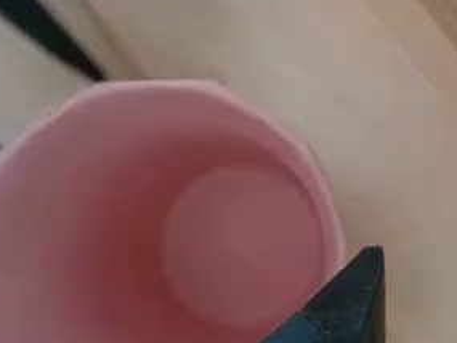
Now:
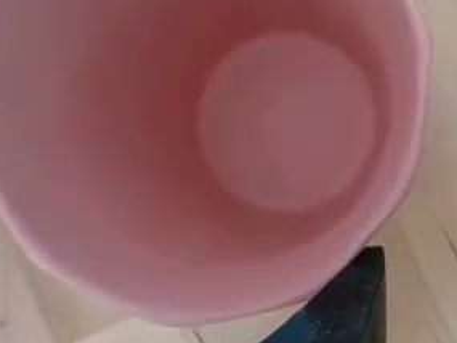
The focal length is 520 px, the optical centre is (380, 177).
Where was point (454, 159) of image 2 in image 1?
[359, 242]
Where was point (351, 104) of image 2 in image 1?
[258, 217]
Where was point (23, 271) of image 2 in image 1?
out of view
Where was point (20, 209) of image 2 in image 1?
out of view
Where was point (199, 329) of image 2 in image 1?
out of view
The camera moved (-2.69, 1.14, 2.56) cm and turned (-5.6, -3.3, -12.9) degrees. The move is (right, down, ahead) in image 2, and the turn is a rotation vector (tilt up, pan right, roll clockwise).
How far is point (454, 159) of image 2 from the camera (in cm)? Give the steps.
Match in image 1: (359, 242)
Lens distortion: small
With the camera's turn undone = (359, 242) rotated by (5.6, 3.3, 12.9) degrees = (381, 188)
Parallax in x = 381 - 454 = -73 px
Pixels from centre = 381 - 380 = 1 px
Depth = (focal length * move right - pixels from centre * move ahead) / parallax = (520 * (-2.69) - 1 * 2.56) / (-73) = (-1398.8 - 2.56) / (-73) = -1401.36 / (-73) = 19.2 cm
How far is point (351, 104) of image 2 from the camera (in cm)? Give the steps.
Match in image 1: (258, 217)
Lens distortion: small
With the camera's turn undone = (258, 217) rotated by (5.6, 3.3, 12.9) degrees = (289, 142)
Parallax in x = 289 - 351 = -62 px
Pixels from centre = 289 - 380 = -91 px
Depth = (focal length * move right - pixels from centre * move ahead) / parallax = (520 * (-2.69) - (-91) * 2.56) / (-62) = (-1398.8 - (-232.96)) / (-62) = -1165.84 / (-62) = 18.8 cm
